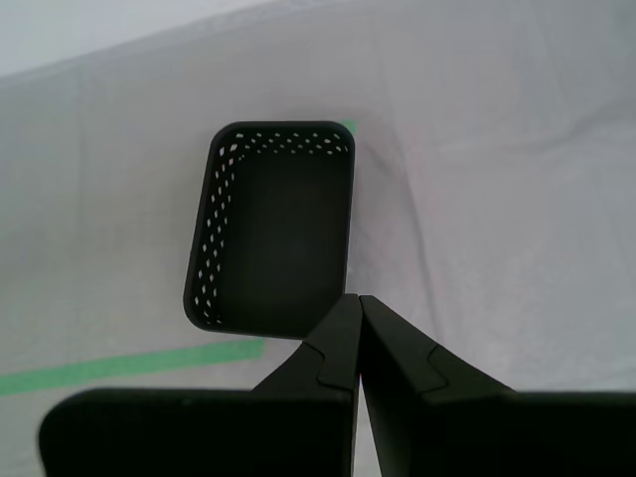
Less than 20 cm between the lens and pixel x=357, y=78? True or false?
False
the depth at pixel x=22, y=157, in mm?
About 463 mm from the camera.
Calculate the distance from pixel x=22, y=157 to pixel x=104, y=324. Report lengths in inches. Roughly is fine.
Straight line: 10 in.
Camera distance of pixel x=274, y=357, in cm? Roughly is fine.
36 cm from the camera.
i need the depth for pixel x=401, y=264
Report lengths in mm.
Estimated at 363 mm.
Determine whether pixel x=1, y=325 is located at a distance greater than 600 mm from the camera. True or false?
False
